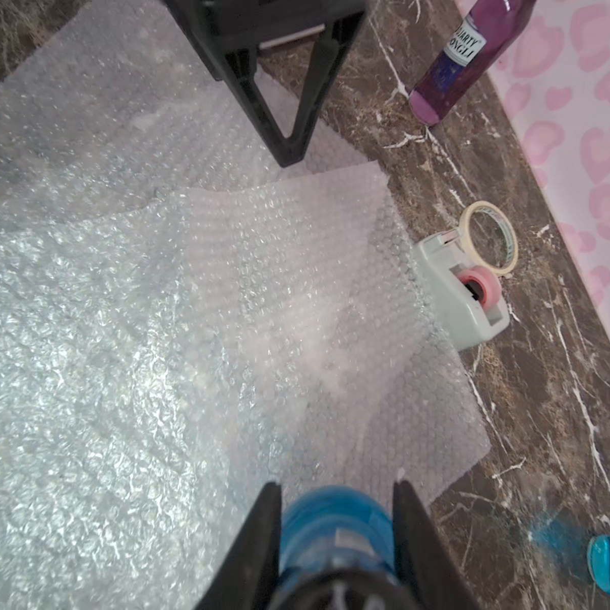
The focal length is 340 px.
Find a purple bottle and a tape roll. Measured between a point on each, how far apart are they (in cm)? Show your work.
Purple bottle: pixel (469, 43), depth ≈ 35.2 cm
Tape roll: pixel (480, 206), depth ≈ 43.7 cm
Gap in the image plane ≈ 14.2 cm
Depth gap = 43.7 − 35.2 = 8.5 cm
Straight-line distance = √(gap in the image plane² + depth gap²) = √(14.2² + 8.5²) = 16.5 cm
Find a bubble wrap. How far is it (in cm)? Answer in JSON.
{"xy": [93, 373], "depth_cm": 23.1}
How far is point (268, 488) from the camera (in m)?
0.09
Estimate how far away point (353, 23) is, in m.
0.14
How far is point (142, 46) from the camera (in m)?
0.30
